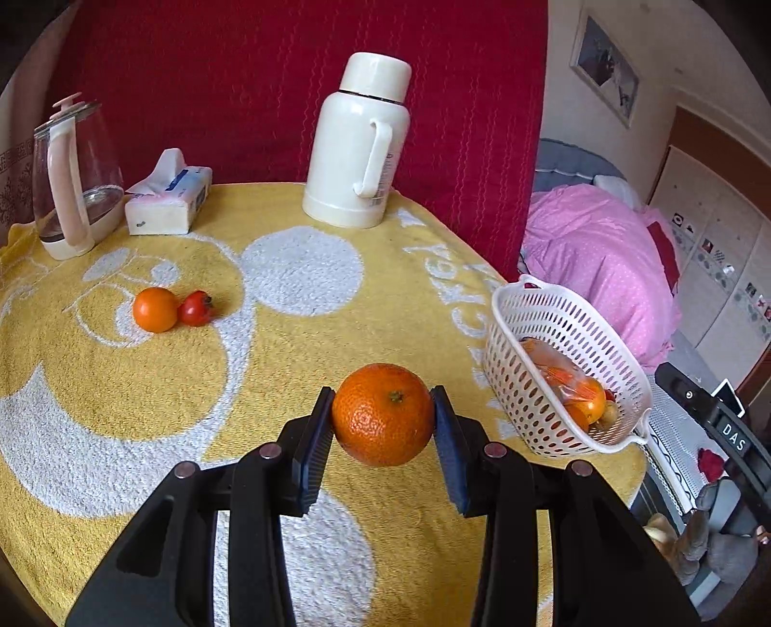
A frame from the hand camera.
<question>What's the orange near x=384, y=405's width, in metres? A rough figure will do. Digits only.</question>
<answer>0.04</answer>
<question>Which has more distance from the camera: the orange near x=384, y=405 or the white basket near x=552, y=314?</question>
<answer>white basket</answer>
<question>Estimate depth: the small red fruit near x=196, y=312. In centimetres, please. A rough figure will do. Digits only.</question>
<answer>20</answer>
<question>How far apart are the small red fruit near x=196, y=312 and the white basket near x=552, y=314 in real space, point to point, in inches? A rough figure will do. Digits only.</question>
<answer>13</answer>
